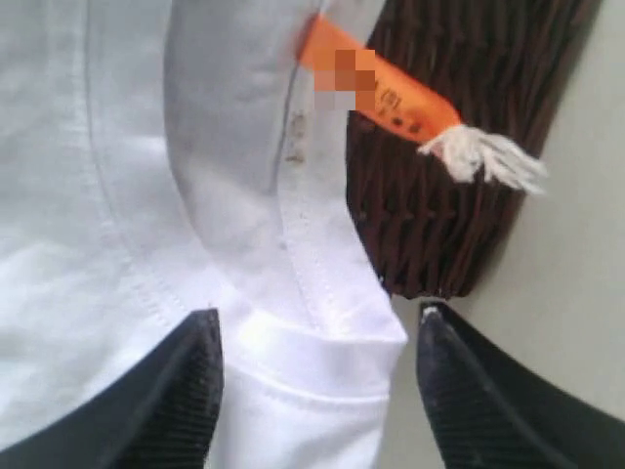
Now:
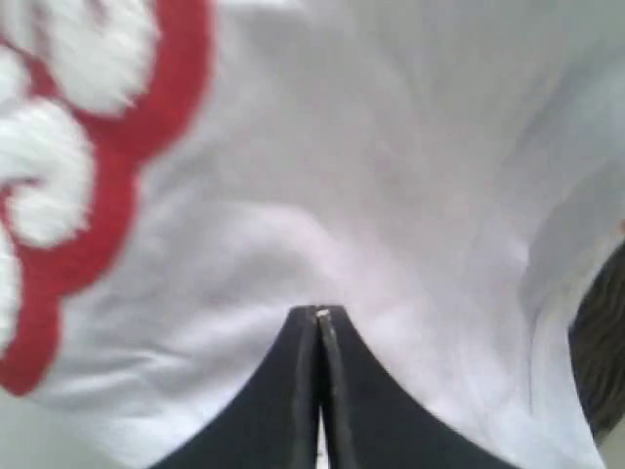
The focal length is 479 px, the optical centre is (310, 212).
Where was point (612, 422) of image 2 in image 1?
[503, 238]
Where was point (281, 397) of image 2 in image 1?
on the gripper
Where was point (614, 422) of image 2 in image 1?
[506, 237]
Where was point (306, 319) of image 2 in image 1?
on the gripper
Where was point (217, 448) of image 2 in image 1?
on the gripper
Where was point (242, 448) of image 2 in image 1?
on the gripper
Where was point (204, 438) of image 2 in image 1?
on the gripper
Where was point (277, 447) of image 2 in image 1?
on the gripper
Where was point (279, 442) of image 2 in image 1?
on the gripper
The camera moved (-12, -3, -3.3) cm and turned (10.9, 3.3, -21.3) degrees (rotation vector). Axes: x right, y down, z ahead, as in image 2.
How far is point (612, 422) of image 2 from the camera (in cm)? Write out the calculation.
Same point in image 1: (503, 238)
Lens distortion: small
Without the rotation = (503, 238) rotated by (-10.9, -3.3, 21.3) degrees = (440, 394)
Shift in x = 440 - 612 = -172 px
Pixels from centre = 440 - 310 = 130 px
Depth = (focal length · move right - pixels from centre · move ahead) / shift = (479 · (-12) - 130 · (-3.3)) / (-172) = (-5748 - (-429)) / (-172) = -5319 / (-172) = 30.9 cm
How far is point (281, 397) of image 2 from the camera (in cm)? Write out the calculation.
Same point in image 1: it moves with the camera, so can't triangulate
Estimated depth ≈ 7.7 cm
